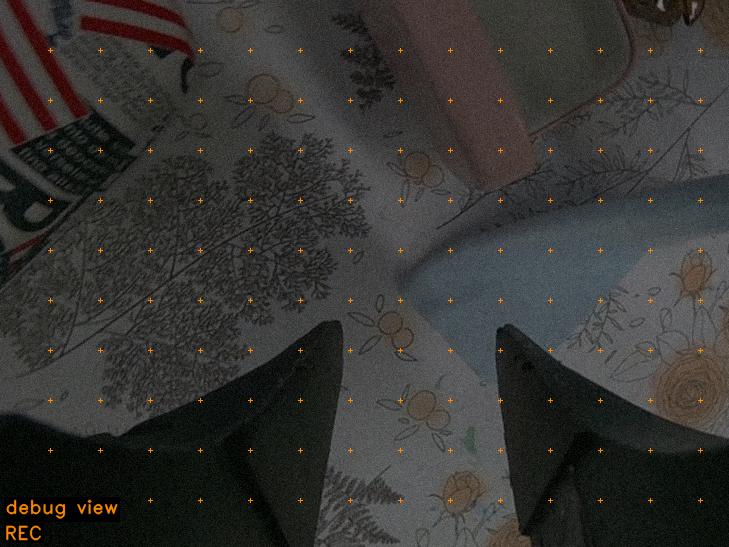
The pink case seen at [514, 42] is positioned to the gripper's right.
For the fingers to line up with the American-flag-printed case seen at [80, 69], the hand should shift 9 cm to the left.
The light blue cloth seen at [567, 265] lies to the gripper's right.
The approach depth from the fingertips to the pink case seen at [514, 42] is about 11 cm.
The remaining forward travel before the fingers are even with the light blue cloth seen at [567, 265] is 6 cm.
